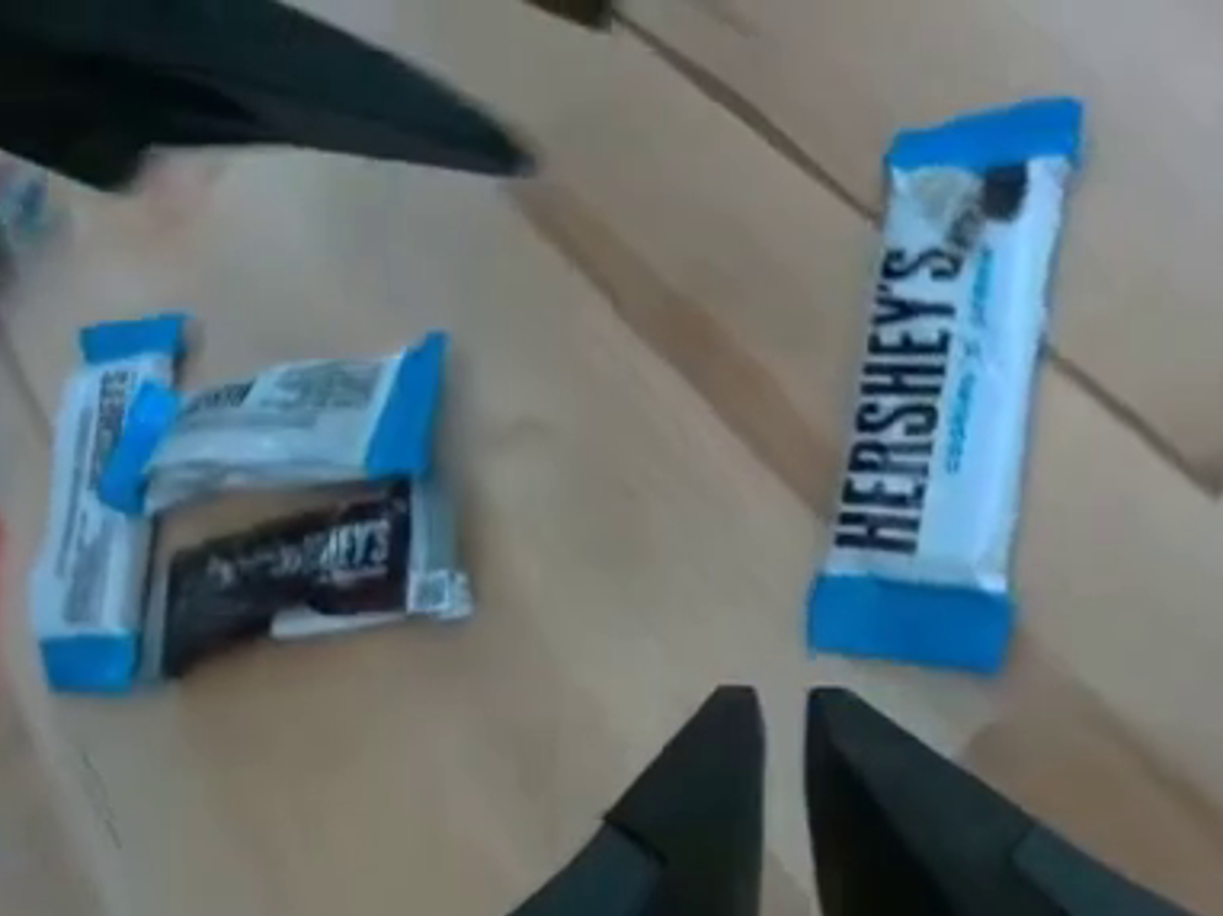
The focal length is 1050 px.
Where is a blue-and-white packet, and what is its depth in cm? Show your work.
Location: (910, 603)
Edge pixels: (904, 660), (982, 114)
Apparent size = √((982 - 904)² + (660 - 114)²) = 552 px
Physical size ≈ 9.3 cm
Depth = focal length × physical size / apparent size = 1050 × 9.3 / 552 = 17.7 cm
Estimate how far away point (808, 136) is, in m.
0.196
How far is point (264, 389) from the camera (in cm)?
22.5
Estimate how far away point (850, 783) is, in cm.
8.6
